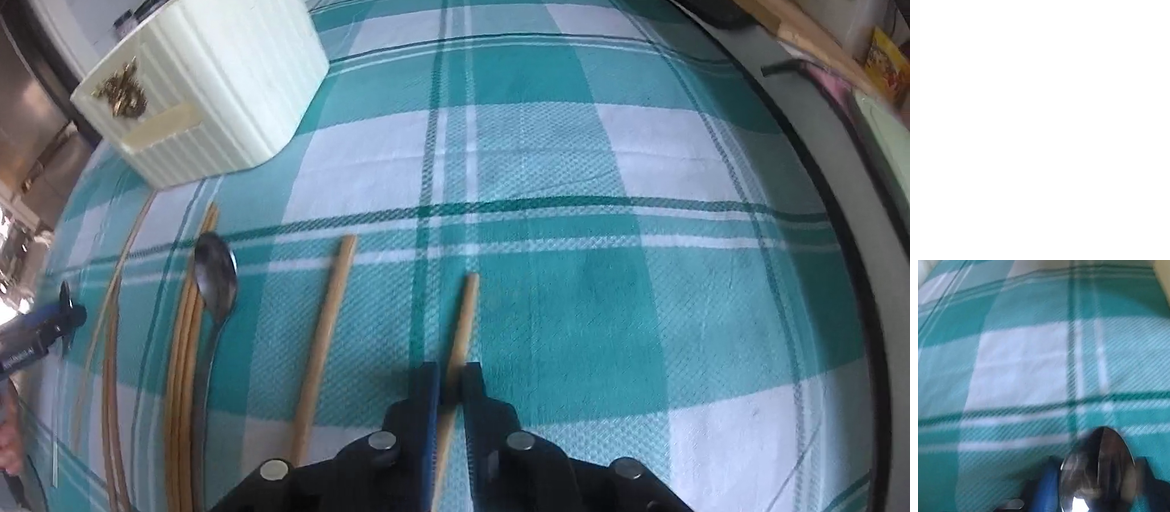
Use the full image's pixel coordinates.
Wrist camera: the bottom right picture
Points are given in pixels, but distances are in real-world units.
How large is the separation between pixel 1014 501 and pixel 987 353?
0.128 m

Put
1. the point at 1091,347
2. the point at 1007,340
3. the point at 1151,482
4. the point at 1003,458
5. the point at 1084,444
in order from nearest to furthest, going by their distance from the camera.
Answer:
the point at 1151,482
the point at 1084,444
the point at 1003,458
the point at 1091,347
the point at 1007,340

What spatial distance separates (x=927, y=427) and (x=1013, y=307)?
133mm

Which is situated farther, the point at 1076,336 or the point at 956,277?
the point at 956,277

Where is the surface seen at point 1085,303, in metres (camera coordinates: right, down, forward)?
(0.035, -0.077, 0.189)

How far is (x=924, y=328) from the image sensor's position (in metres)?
0.230

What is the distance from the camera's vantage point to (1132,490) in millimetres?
94

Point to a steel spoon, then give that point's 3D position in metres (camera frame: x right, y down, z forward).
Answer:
[1097,480], at (0.025, 0.046, 0.097)

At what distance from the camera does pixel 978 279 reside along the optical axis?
0.261 m

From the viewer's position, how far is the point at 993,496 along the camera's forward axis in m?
0.120

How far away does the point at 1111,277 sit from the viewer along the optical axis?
207mm

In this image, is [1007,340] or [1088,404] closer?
[1088,404]

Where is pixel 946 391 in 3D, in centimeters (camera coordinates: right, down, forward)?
(-8.2, 0.3, 17.0)

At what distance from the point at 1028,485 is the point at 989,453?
50 millimetres

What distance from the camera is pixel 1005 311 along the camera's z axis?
205 millimetres

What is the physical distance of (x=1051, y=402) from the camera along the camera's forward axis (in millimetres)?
144

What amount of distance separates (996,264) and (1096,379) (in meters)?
0.239

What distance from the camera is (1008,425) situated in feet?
0.466
